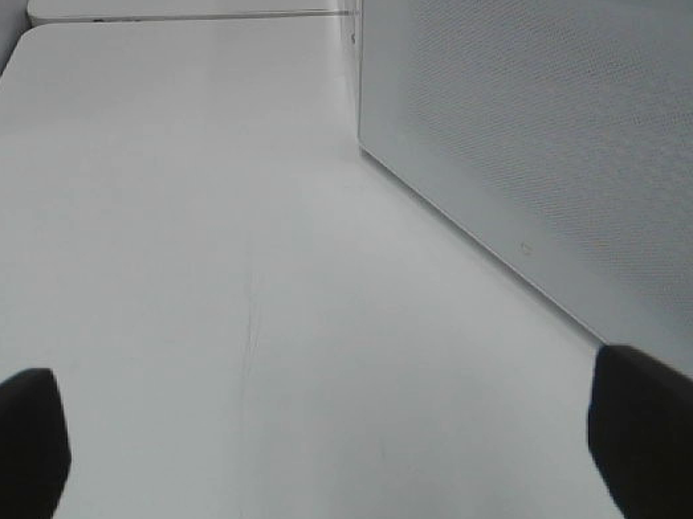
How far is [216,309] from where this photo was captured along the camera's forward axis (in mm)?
461

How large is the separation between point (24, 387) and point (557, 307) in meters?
0.408

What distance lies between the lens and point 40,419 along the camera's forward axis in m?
0.111

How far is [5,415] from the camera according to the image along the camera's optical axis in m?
0.100

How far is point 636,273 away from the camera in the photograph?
382 millimetres

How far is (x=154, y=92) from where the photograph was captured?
645 millimetres

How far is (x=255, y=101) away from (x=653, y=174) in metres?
0.398

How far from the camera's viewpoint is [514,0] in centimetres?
36.1

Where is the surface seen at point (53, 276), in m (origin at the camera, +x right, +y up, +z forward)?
(-0.217, -0.012, 0.483)

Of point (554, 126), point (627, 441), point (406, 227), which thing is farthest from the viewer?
point (406, 227)

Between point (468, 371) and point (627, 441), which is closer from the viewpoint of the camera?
point (627, 441)

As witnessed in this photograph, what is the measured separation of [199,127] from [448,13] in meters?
0.284

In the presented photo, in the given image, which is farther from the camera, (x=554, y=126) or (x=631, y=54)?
(x=554, y=126)

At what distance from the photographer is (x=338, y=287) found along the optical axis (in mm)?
474

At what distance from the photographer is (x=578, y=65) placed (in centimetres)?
34.7

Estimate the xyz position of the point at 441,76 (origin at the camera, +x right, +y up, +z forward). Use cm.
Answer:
(6.4, 12.3, 43.9)

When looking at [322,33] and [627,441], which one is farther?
[322,33]

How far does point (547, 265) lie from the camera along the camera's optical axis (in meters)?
0.444

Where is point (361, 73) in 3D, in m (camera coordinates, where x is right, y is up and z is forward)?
(0.012, 0.148, 0.517)

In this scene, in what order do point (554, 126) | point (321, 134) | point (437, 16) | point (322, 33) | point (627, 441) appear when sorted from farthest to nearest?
point (322, 33) → point (321, 134) → point (437, 16) → point (554, 126) → point (627, 441)

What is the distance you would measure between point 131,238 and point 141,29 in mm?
332

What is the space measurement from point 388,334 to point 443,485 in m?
0.107

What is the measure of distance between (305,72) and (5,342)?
1.259ft
